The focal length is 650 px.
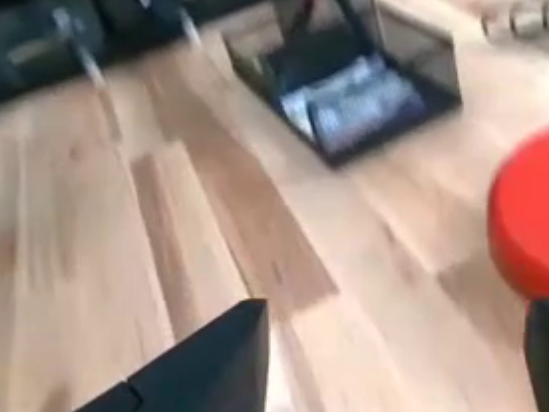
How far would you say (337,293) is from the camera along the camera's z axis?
33.3 centimetres

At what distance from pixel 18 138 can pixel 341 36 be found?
30.9 centimetres

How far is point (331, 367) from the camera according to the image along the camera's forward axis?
0.30 metres

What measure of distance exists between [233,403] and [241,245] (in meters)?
0.31

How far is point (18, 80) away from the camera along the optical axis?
677mm

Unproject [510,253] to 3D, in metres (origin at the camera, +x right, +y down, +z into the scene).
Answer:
(0.111, 0.022, 0.291)

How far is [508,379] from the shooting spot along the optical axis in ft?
0.86

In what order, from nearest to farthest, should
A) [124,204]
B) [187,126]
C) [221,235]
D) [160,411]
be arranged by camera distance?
[160,411]
[221,235]
[124,204]
[187,126]

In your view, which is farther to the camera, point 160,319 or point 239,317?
point 160,319

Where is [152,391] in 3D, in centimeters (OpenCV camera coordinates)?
(-1.3, 2.0, 7.3)

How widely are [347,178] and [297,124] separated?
0.243 feet

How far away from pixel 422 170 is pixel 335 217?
2.51 inches

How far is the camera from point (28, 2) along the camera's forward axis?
0.96 meters

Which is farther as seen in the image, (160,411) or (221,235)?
(221,235)

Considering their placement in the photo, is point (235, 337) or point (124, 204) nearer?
point (235, 337)

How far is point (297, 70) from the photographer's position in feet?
1.60

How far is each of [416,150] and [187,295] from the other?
0.17m

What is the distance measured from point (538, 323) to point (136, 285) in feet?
1.04

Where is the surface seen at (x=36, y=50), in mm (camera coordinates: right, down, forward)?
(-252, -166, 722)

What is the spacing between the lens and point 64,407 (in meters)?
0.33

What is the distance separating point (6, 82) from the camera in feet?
2.21

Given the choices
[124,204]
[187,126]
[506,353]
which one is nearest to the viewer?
[506,353]

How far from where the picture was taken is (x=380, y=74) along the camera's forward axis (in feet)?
1.39
